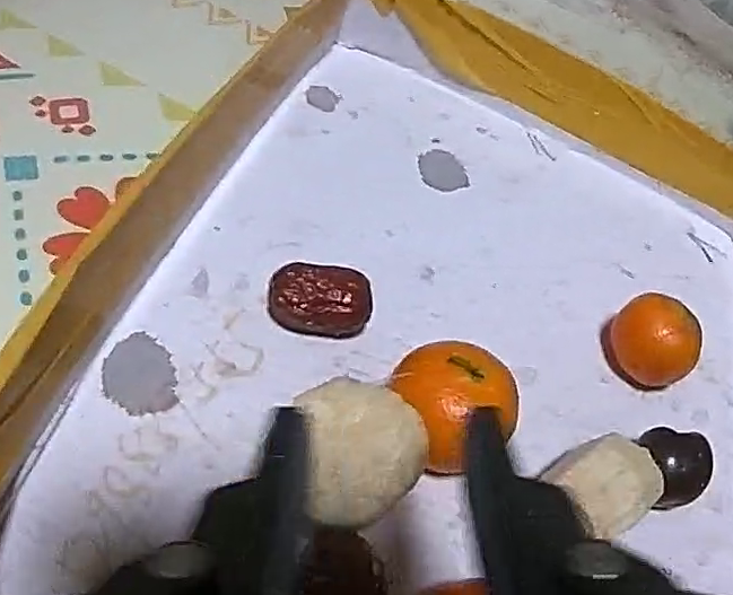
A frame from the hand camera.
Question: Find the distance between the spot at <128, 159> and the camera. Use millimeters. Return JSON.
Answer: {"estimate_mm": 233}

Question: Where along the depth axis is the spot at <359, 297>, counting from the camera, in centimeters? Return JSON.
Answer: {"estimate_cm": 20.4}

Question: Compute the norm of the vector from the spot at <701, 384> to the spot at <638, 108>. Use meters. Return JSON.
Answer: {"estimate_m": 0.129}

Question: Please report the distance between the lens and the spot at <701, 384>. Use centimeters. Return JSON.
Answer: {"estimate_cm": 24.9}

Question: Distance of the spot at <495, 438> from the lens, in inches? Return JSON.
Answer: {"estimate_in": 4.4}

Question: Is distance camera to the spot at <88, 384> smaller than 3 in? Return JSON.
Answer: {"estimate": false}

